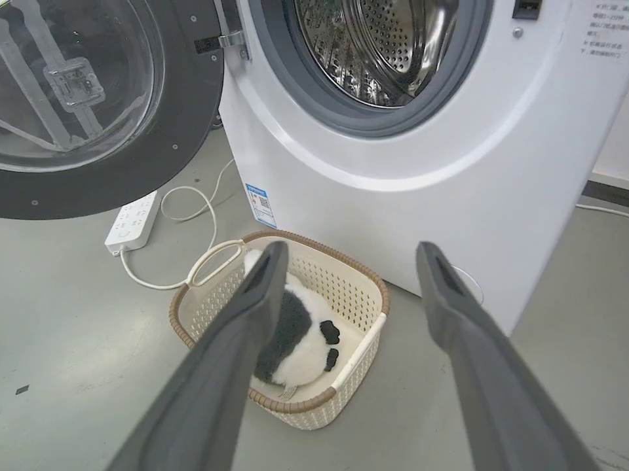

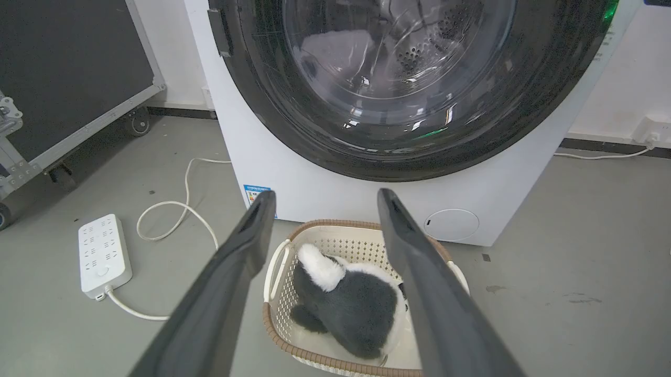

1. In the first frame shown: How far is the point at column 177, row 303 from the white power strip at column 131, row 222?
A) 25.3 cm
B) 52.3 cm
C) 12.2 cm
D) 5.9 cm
B
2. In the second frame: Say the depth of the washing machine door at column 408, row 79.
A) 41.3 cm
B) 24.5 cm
A
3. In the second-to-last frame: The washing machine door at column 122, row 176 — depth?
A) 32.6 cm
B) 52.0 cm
B
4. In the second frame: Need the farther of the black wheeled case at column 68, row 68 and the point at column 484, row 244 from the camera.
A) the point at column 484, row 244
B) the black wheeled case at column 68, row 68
B
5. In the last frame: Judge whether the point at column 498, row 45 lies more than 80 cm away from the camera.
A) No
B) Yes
A
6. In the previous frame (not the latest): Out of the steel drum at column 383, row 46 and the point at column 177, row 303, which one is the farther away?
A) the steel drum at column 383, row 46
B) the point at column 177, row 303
A
